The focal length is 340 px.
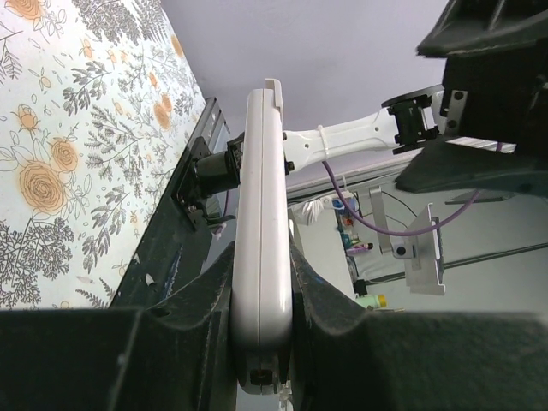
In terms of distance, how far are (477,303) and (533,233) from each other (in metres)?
0.98

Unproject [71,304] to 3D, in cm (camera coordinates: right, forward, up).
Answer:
(-14.8, 25.1, -7.2)

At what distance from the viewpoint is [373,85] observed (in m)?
0.74

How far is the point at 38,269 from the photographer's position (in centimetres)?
23.3

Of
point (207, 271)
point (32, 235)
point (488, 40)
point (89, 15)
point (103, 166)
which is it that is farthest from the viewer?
point (89, 15)

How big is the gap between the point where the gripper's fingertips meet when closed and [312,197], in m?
0.75

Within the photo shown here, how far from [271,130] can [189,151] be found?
1.429 ft

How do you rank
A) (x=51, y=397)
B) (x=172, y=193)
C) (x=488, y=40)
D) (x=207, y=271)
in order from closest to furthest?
(x=51, y=397), (x=207, y=271), (x=488, y=40), (x=172, y=193)

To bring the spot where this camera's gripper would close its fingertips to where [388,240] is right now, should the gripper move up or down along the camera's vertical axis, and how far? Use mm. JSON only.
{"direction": "down", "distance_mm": 68}

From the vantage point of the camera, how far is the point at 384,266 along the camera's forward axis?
3248 mm

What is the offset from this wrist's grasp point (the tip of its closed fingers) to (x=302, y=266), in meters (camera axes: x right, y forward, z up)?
(0.013, -0.035, -0.002)

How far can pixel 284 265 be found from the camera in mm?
94

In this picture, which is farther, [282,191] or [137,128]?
[137,128]

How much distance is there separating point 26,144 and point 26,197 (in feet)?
0.14

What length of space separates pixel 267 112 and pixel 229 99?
0.65m

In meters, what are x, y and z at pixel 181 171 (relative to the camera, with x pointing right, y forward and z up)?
(-0.128, 0.503, 0.055)

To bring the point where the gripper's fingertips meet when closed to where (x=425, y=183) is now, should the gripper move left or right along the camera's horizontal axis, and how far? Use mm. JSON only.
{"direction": "right", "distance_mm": 90}

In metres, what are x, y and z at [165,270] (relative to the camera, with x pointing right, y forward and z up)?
(-0.120, 0.396, -0.073)

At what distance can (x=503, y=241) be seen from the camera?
10.839ft

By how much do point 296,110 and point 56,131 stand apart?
572mm

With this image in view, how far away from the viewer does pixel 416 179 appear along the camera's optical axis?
0.19 metres

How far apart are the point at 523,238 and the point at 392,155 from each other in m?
3.34

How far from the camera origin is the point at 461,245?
11.108 ft

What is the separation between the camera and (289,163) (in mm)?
495

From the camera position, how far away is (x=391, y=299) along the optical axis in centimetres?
318.7

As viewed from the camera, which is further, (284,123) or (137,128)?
(284,123)

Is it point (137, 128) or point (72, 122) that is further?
point (137, 128)
